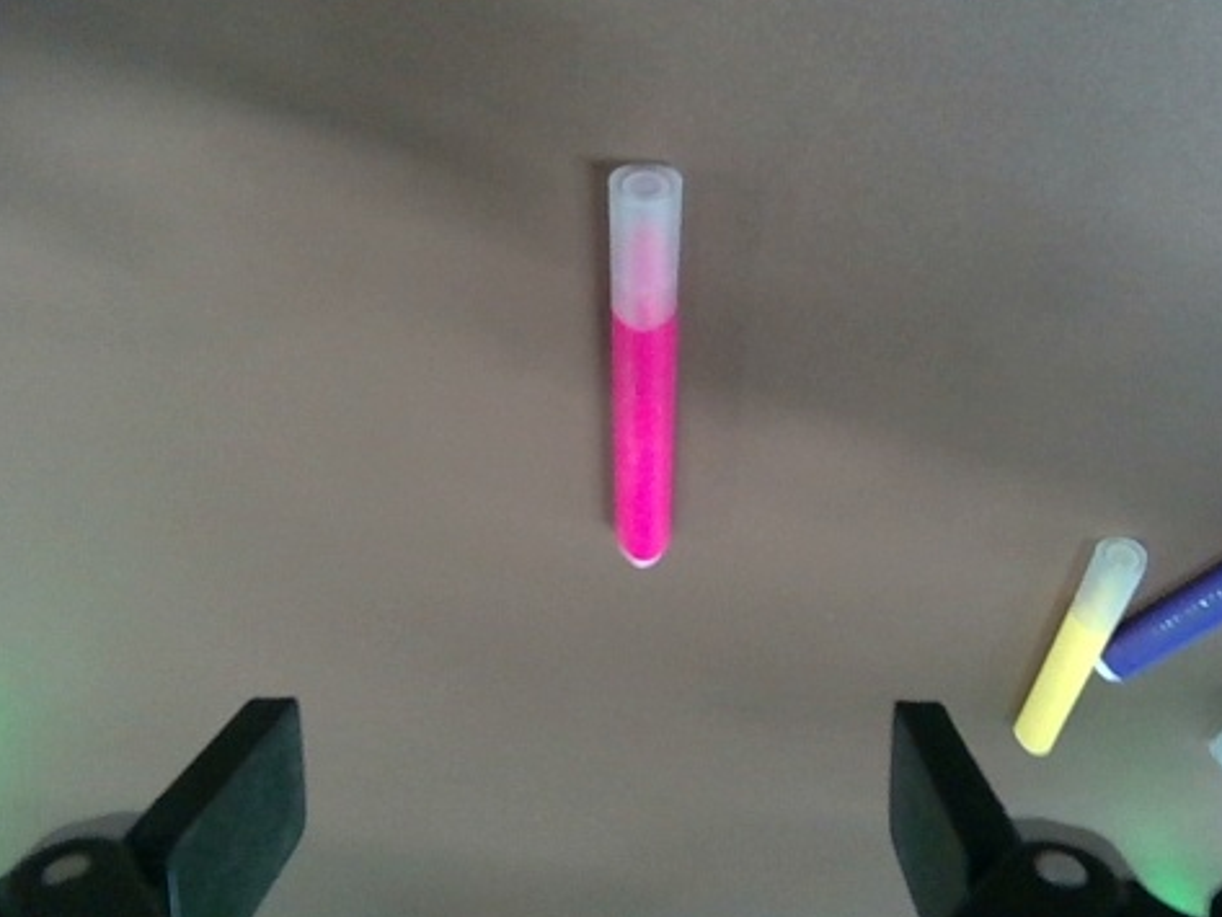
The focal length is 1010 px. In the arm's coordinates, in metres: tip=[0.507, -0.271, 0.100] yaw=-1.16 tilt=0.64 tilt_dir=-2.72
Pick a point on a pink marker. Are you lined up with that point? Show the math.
Pink marker: at (644, 378)
Going straight down, the gripper lands at: (607, 357)
Gap right in the image ~ 0.009 m
Gap up in the image ~ -0.005 m
Image right, in the arm's axes = (cos(yaw), sin(yaw)) = (cos(-1.16), sin(-1.16)) = (0.399, -0.917)
Image up, in the arm's axes = (-sin(yaw), cos(yaw)) = (0.917, 0.399)
Move = gap right * image right + gap up * image up = 0.009 * (0.399, -0.917) + (-0.005) * (0.917, 0.399) = (-0.001, -0.010) m
New position = tip + move = (0.507, -0.271) + (-0.001, -0.010) = (0.506, -0.281) m
Length of the move = sqrt((-0.001)**2 + (-0.010)**2) = 0.010 m
Lined up (within 0.02 m)? 0.010 < 0.02, so yes
